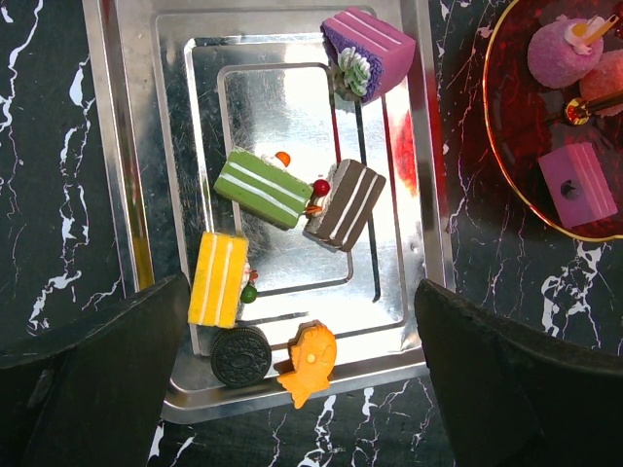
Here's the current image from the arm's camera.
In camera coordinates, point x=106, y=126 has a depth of 266 millimeters.
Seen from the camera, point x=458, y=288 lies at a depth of 332 millimeters.
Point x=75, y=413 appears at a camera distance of 77 millimeters.
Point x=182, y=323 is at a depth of 142 millimeters.
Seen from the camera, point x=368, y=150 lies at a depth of 312 millimeters.
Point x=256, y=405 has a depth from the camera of 292 millimeters.
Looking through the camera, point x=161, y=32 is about 279 millimeters away.
